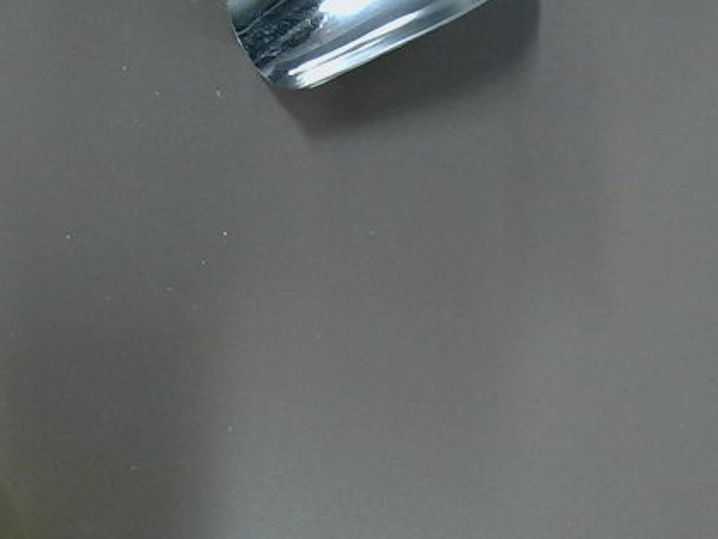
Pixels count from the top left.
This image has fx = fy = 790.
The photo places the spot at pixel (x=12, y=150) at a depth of 13.8 inches.
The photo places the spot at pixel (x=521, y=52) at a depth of 13.9 inches.
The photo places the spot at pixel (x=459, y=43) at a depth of 13.9 inches.
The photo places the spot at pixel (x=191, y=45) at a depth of 13.9 inches.
